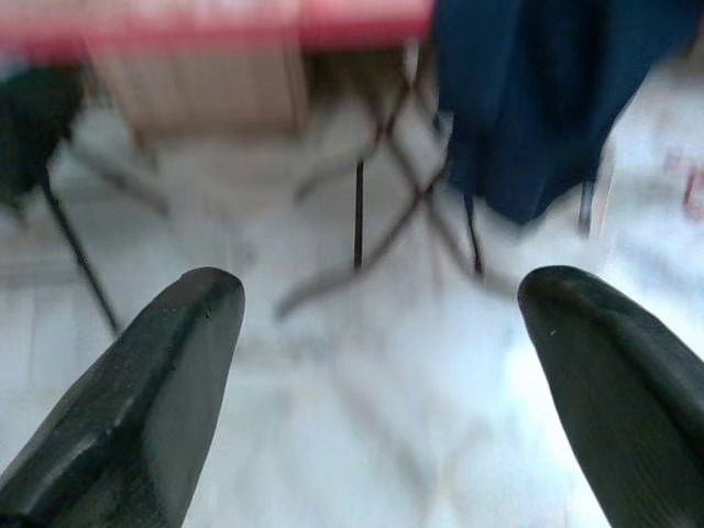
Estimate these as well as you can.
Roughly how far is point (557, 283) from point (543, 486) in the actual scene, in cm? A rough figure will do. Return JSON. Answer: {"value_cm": 81}
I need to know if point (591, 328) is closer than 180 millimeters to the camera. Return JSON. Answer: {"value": true}
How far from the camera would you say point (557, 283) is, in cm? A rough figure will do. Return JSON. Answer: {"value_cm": 9}
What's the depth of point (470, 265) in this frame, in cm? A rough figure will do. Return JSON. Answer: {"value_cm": 107}
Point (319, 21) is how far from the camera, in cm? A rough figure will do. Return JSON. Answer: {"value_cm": 31}
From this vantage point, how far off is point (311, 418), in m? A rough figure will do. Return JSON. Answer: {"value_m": 0.84}
